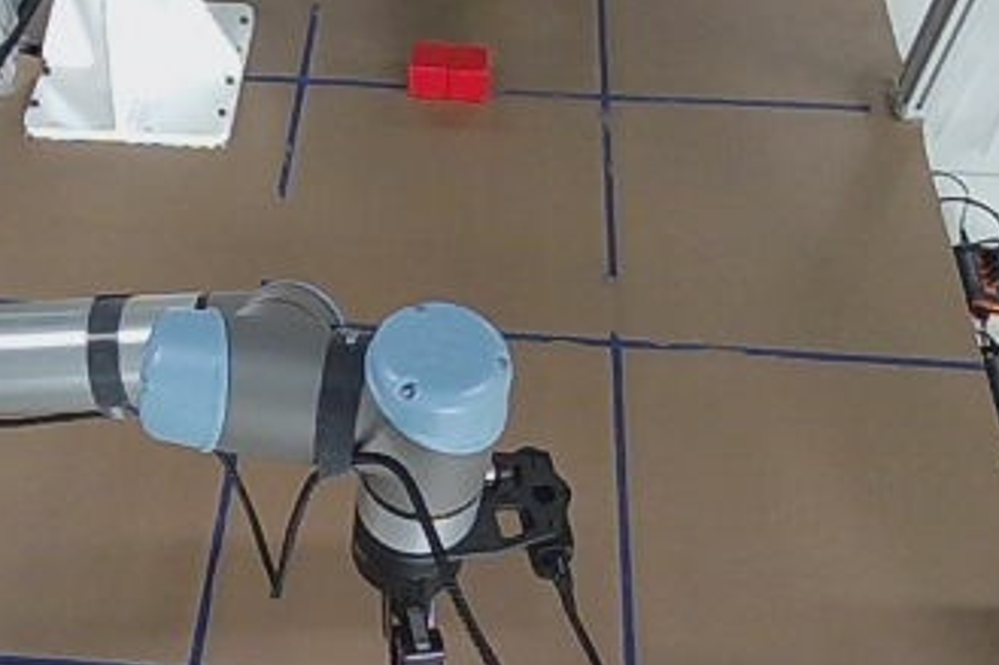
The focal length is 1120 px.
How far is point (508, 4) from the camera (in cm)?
157.1
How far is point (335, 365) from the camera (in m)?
0.584
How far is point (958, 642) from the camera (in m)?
1.042
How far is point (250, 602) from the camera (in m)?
1.063
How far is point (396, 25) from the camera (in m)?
1.555
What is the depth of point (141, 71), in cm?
141.2
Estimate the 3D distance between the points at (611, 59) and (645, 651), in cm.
82.6
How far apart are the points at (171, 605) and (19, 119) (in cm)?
71.1
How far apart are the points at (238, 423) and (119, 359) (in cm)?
15.8
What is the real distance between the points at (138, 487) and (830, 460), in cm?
70.8
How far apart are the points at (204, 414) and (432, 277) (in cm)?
73.4
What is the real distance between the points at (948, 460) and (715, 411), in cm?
23.9
